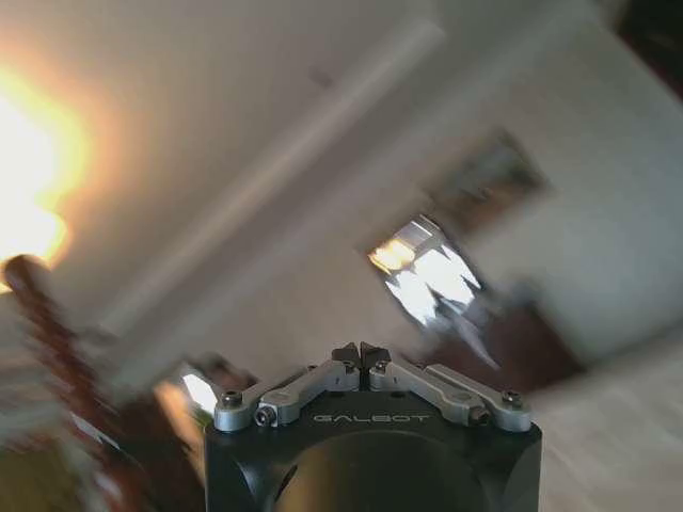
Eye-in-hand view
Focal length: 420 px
What's the range from the camera to the surface at (399,303)? Reply in plain English.
=> Somewhere near 3.73 metres.
What's the range from the camera to the surface at (419,210)? Reply in plain English.
=> Somewhere near 3.62 metres.
What's the range from the camera to the surface at (80,239)? Reply in plain English.
=> Somewhere near 2.67 metres.
What's the range from the camera to the surface at (544,93)? Reply in plain English.
=> Somewhere near 3.22 metres.
What's the range from the camera to the surface at (601,436)? Reply in plain English.
=> Somewhere near 1.03 metres.
What's the range from the camera to the surface at (511,207)? Reply in plain English.
=> Somewhere near 3.35 metres.
